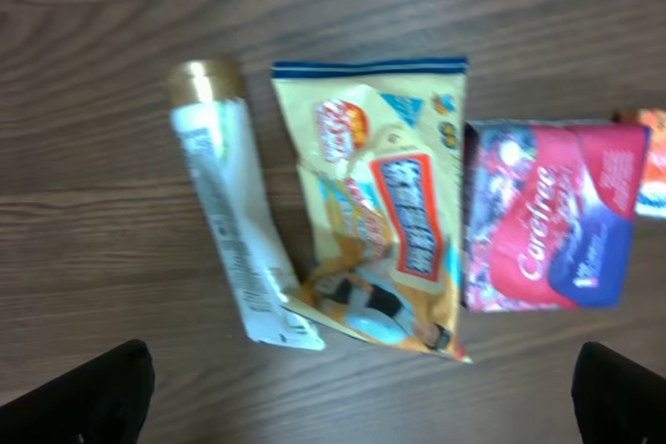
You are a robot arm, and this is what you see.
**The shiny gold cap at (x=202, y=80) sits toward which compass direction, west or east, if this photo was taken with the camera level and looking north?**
West.

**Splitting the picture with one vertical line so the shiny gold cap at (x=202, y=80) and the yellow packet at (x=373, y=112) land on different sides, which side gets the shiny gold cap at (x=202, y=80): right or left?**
Left.

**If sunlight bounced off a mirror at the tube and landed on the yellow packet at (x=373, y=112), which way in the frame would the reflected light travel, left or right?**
Right.

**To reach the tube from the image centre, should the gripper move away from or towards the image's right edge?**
Away from.

